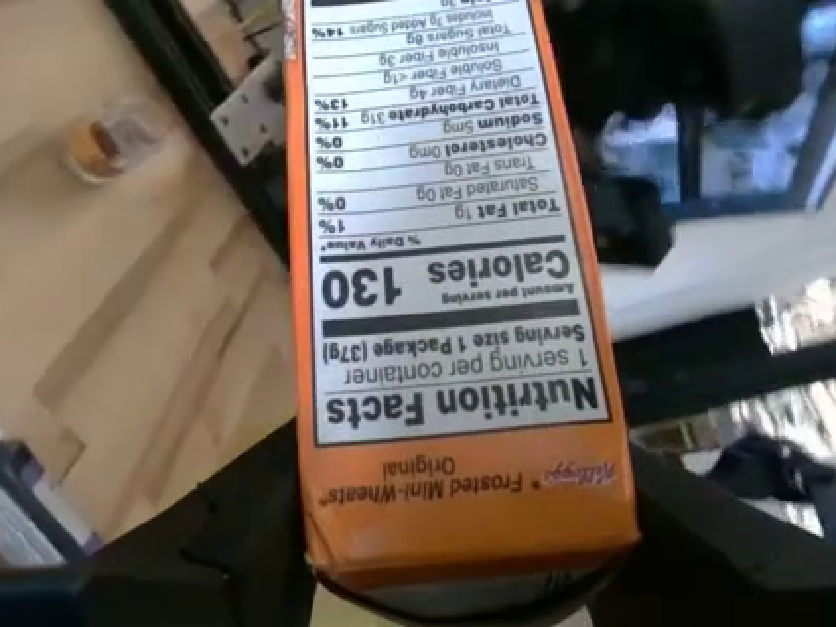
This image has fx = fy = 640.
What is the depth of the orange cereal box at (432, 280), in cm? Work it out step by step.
Physical size ≈ 3.9 cm
Opposite edges: (292, 291), (596, 269)
Apparent size = √((596 − 292)² + (291 − 269)²) = 305 px
Distance = focal length × physical size / apparent size = 640 × 3.9 / 305 = 8.2 cm
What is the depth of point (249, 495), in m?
0.074
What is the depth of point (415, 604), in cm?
8.2
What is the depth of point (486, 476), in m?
0.074
